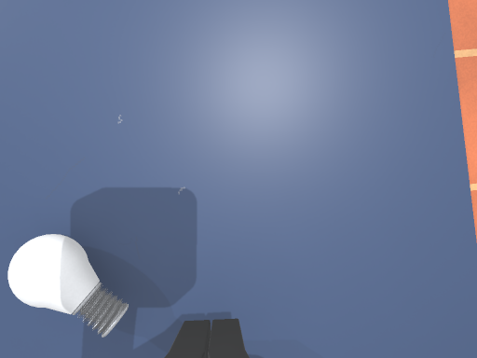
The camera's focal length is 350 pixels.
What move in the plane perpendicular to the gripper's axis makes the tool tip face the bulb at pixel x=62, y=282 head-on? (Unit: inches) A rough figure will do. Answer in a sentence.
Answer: The in-plane displacement between the gripper axis and the bulb at pixel x=62, y=282 amounts to 2 in to the left and 1 in up.
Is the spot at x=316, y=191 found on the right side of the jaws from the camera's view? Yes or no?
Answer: Yes.
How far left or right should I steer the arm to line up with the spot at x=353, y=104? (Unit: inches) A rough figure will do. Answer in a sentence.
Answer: The left/right gap between the gripper fingers and the spot at x=353, y=104 measures 2 in to the right.
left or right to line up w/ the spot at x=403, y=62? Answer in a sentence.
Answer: From the hand's current position, the spot at x=403, y=62 is to the right.
